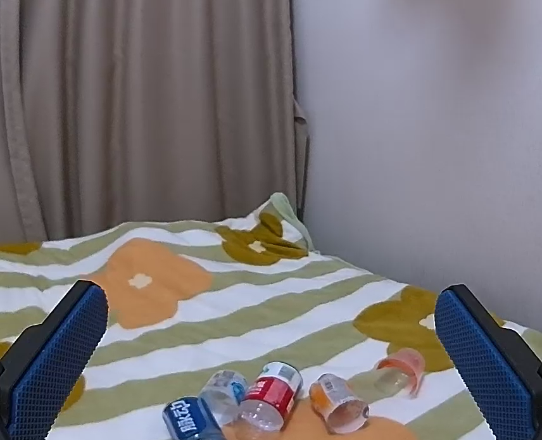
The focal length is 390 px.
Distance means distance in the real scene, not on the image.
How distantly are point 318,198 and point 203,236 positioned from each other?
423mm

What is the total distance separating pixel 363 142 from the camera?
104.2 centimetres

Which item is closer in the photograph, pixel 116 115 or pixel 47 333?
pixel 47 333

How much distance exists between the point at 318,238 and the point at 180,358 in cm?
75.3

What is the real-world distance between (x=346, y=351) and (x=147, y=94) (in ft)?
2.674

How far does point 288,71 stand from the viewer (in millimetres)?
1148

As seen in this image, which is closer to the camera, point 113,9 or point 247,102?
point 113,9

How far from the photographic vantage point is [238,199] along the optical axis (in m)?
1.263

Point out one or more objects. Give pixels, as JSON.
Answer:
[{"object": "cup", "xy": [400, 366]}, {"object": "curtain", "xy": [20, 8]}]

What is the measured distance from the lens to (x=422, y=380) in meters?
0.551

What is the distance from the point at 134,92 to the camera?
0.965m

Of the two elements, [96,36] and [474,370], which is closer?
[474,370]

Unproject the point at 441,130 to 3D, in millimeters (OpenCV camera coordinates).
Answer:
(399, -203, 839)

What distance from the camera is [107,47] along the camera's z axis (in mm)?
910

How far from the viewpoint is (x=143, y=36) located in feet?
3.059

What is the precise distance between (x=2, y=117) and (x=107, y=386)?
2.146 feet

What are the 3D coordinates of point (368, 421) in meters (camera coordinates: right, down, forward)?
(0.134, 0.286, 0.487)

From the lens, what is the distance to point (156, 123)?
103.6 cm
